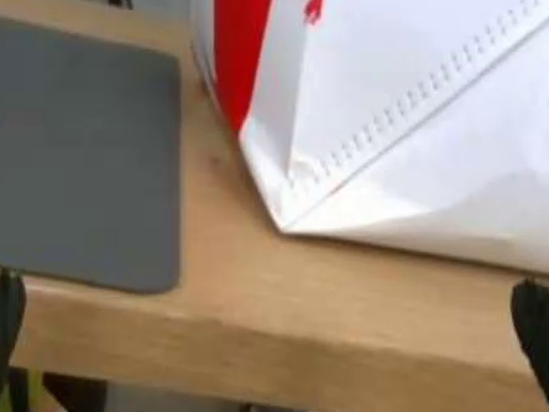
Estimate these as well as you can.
How much distance lies between the spot at (27, 125) and the spot at (168, 264), point to point?
(A) 29.4cm
(B) 13.6cm
-> B
How much distance lies between the spot at (397, 47) and the spot at (226, 312), point to point?
(A) 11.2cm
(B) 2.4cm
(C) 24.5cm
(D) 5.1cm
-> A
How much distance lies between the spot at (184, 63) and the spot at (480, 370), point to point?
(A) 19.0cm
(B) 39.6cm
(C) 27.4cm
(D) 13.2cm
-> B
distance camera the spot at (27, 125)
(A) 30.2cm
(B) 20.0cm
-> A
Relative to the camera, is the spot at (168, 264) farther off than the spot at (331, 199)?
(A) Yes
(B) No
-> B
The spot at (397, 47) or the spot at (226, 312): which one is nearer the camera?
(A) the spot at (226, 312)
(B) the spot at (397, 47)
-> A
What is the depth value of the spot at (480, 370)?
(A) 19.8cm
(B) 4.6cm
(C) 9.6cm
-> A
What's the distance from my viewpoint to the spot at (184, 63)?
(A) 54.0cm
(B) 186.5cm
(C) 100.3cm
-> A
